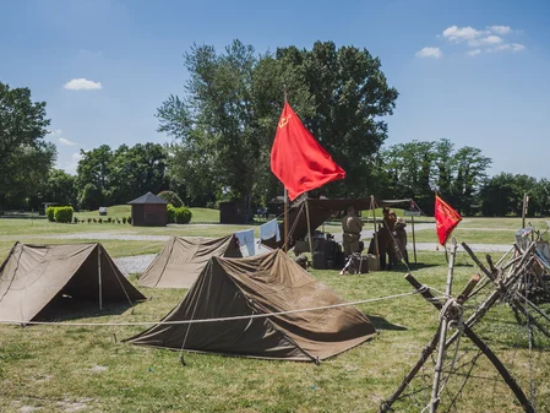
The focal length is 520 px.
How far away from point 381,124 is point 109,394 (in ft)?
169

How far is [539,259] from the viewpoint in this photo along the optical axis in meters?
11.1

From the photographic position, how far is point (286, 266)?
8.70 m

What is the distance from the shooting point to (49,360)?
7.12m

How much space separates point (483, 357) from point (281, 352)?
2.82m

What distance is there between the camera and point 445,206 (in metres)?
15.7

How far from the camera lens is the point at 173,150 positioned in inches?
1927

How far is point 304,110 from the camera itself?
144 ft

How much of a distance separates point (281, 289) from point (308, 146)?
17.4ft

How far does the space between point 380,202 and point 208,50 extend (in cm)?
3529

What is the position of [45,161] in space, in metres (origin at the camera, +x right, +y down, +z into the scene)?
(-29.40, -5.83, 67.14)

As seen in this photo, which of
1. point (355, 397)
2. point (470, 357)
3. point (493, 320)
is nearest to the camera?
point (355, 397)

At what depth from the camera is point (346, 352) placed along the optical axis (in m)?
7.32

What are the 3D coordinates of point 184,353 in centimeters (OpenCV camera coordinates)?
(-126, 205, 728)

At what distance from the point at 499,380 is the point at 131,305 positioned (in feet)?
24.1

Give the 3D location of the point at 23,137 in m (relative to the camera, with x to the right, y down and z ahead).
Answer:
(-30.80, -8.43, 64.19)

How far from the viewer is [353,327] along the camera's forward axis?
7.97m

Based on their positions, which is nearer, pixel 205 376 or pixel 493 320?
pixel 205 376

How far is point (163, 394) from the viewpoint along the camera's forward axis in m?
5.81

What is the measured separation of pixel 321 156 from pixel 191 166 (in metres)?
36.9

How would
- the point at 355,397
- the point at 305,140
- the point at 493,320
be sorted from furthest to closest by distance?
1. the point at 305,140
2. the point at 493,320
3. the point at 355,397

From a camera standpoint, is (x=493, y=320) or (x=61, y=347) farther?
(x=493, y=320)

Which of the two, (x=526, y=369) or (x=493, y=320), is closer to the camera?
(x=526, y=369)
